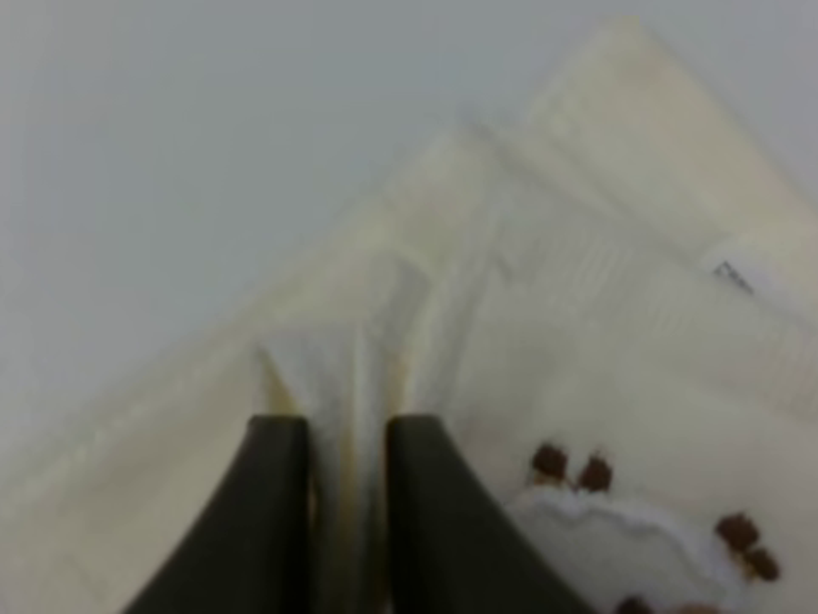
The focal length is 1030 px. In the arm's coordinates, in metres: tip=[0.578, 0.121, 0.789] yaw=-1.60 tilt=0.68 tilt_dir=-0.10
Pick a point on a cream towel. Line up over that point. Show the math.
Cream towel: at (483, 361)
Spot straight below the gripper: (336, 466)
Gap right in the image: about 0.028 m
Gap up in the image: about 0.017 m
Image right, in the arm's axes = (cos(yaw), sin(yaw)) = (cos(-1.60), sin(-1.60)) = (-0.029, -1.000)
Image up, in the arm's axes = (-sin(yaw), cos(yaw)) = (1.000, -0.029)
Move = gap right * image right + gap up * image up = 0.028 * (-0.029, -1.000) + 0.017 * (1.000, -0.029) = (0.016, -0.028) m
New position = tip + move = (0.578, 0.121) + (0.016, -0.028) = (0.594, 0.093) m
Length of the move = sqrt(0.016^2 + (-0.028)^2) = 0.032 m
Lined up before moving (within 0.02 m)? 0.032 >= 0.02, so no
